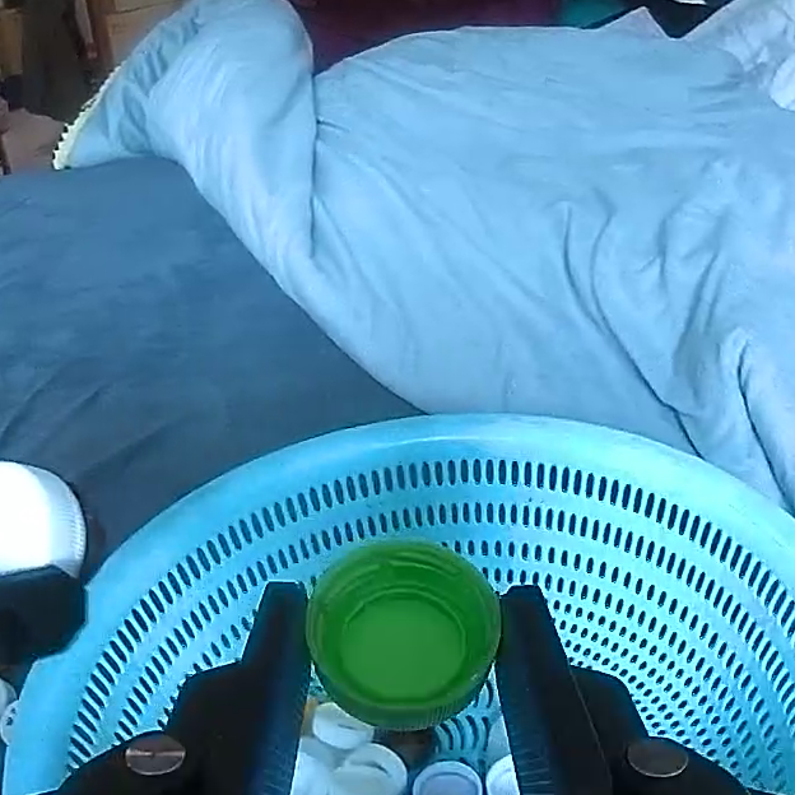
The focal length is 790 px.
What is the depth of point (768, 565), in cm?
32.5
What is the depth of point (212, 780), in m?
0.078
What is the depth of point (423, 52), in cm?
119.5
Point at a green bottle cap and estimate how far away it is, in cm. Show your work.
Pixel: (403, 635)
Endpoints: (403, 538), (403, 731)
Span in the image = 731 - 538 = 193 px
Actual span: about 3.2 cm
Distance = focal length * actual span / span in the image = 790 * 3.2 / 193 = 13.1 cm
